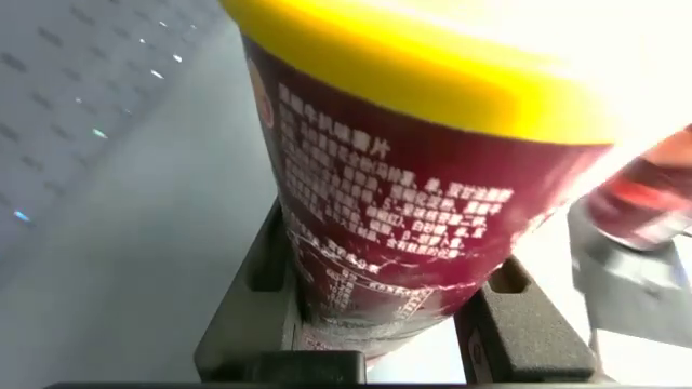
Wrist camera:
What is the distance between the camera and the point at (201, 289) in inches?

Approx. 8.4 in

Estimate the camera's range to the point at (81, 320). (in inches)

Approx. 7.7 in

please estimate depth for the point at (90, 347)
(in inches)

Approx. 7.5 in

How far back is the point at (218, 153) relative to the point at (74, 360), as seen by the camera in inches?

Approx. 3.4 in

